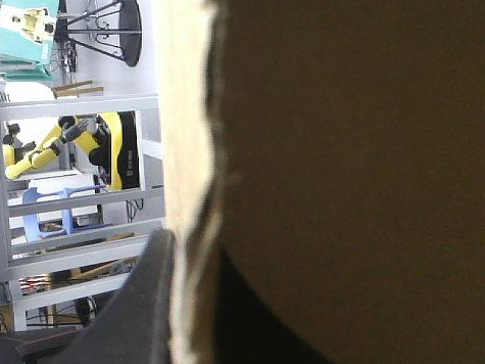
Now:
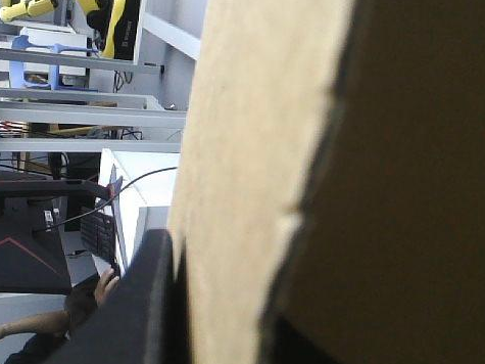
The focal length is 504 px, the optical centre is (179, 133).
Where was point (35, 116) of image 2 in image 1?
[55, 265]
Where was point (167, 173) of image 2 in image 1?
hidden
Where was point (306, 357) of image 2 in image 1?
on the gripper
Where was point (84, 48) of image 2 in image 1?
[92, 186]
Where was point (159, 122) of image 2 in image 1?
hidden
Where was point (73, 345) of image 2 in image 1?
on the gripper
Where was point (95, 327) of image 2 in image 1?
on the gripper
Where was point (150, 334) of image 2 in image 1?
on the gripper
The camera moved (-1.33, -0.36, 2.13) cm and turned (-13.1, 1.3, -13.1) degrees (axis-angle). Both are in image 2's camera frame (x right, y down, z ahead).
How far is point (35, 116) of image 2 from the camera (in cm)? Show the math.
Match in image 1: (55, 265)
Lens distortion: small
Without the rotation = (55, 265) rotated by (13.1, -1.3, 13.1) degrees = (33, 116)
Shift in x = 33 − 35 = -2 px, too small to triangulate
Depth ≈ 200.4 cm
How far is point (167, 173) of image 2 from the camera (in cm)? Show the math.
Match in image 1: hidden, so can't triangulate
Depth ≈ 201.7 cm
